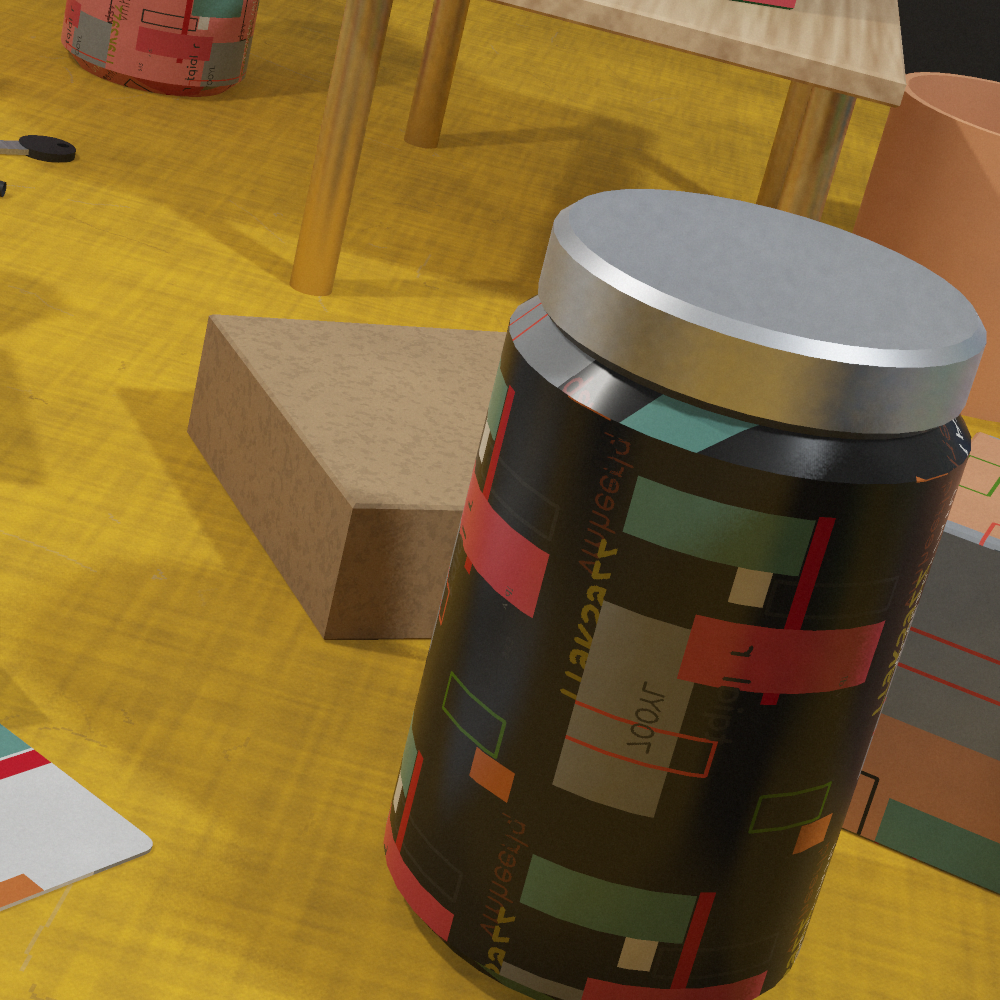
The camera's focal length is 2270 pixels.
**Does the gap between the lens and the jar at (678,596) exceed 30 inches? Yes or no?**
no

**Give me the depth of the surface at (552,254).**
About 14.2 inches.

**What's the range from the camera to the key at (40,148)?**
Looks like 29.0 inches.

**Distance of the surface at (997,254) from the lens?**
It's about 27.3 inches away.

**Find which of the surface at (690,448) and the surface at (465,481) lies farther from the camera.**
Probably the surface at (465,481).

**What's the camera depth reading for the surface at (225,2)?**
About 32.6 inches from the camera.

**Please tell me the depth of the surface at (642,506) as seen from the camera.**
The camera is 13.6 inches from the surface at (642,506).

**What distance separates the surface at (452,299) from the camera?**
Estimated at 27.7 inches.

